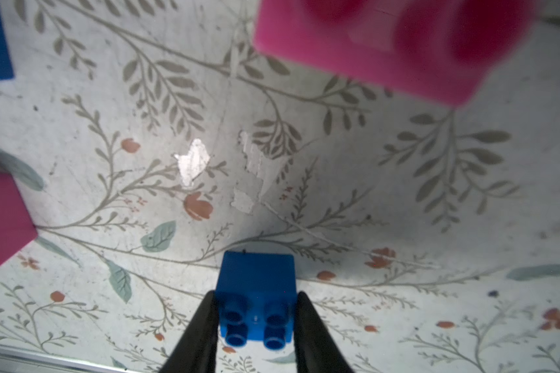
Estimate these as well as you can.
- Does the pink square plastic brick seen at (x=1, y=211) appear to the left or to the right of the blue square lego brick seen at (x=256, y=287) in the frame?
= left
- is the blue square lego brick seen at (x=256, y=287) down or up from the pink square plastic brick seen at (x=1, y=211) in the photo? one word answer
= down
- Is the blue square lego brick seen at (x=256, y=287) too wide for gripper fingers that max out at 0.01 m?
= yes
